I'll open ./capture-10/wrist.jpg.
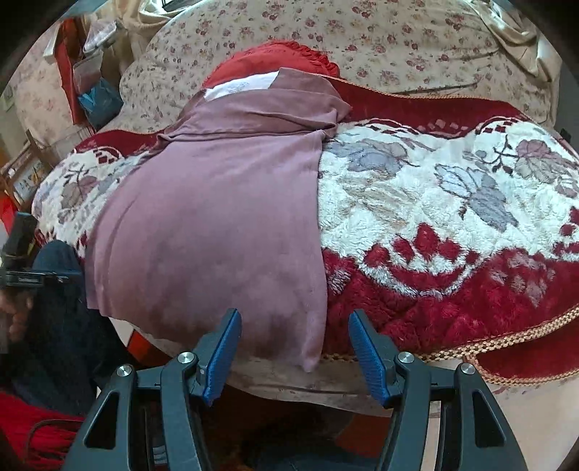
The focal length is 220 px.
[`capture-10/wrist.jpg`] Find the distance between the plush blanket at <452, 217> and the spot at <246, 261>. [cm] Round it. ~20 centimeters
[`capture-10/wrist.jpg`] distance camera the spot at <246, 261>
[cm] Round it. The camera is 18 centimeters from the spot at <246, 261>.
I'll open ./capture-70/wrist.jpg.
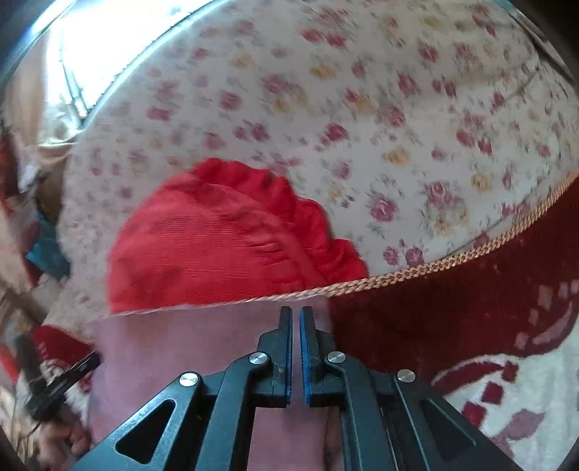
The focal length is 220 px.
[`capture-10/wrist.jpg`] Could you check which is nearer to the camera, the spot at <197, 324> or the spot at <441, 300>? the spot at <441, 300>
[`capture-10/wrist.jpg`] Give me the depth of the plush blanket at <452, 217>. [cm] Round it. 18 centimeters or so.
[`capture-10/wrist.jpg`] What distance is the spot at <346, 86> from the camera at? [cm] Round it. The depth is 36 centimeters.
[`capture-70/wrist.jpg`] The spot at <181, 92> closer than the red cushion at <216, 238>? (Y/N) N
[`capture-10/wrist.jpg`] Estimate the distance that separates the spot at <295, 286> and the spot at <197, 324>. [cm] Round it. 10 centimeters or so.
